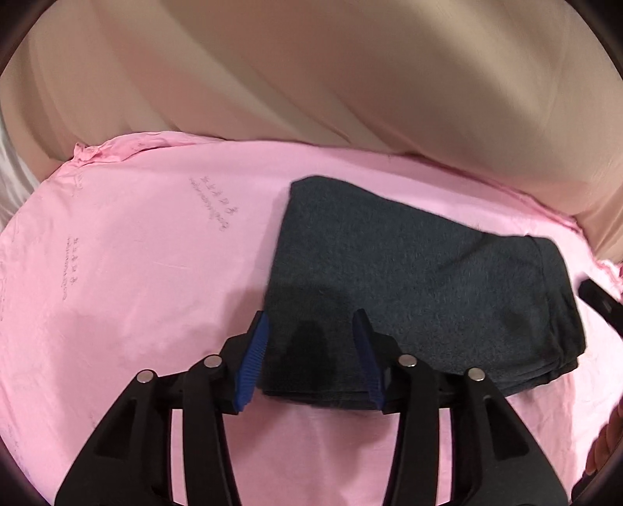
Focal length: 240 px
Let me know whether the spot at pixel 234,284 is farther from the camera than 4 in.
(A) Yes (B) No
(A)
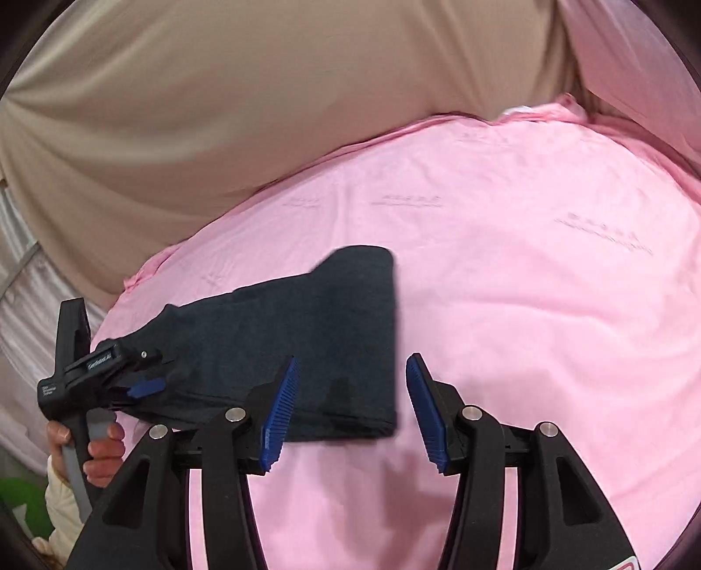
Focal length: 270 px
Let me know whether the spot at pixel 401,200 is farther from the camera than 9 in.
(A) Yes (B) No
(A)
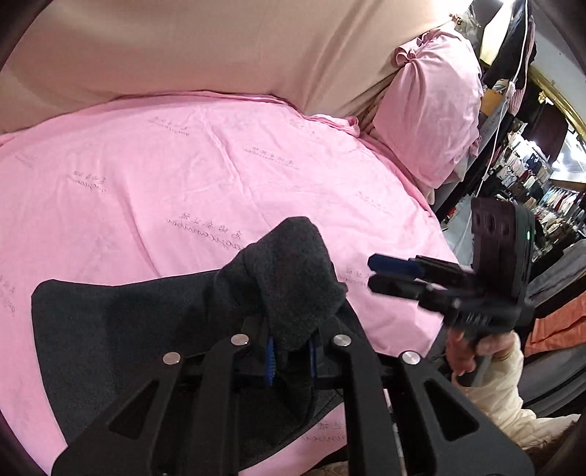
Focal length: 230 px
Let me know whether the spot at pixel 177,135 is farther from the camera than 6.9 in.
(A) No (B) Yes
(B)
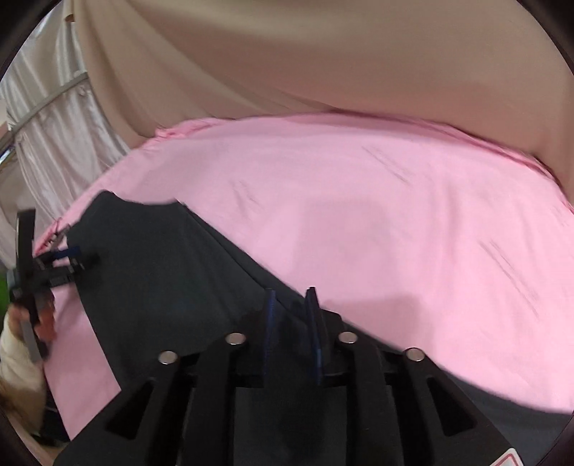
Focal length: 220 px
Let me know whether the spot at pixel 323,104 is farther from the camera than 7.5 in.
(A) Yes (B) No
(A)
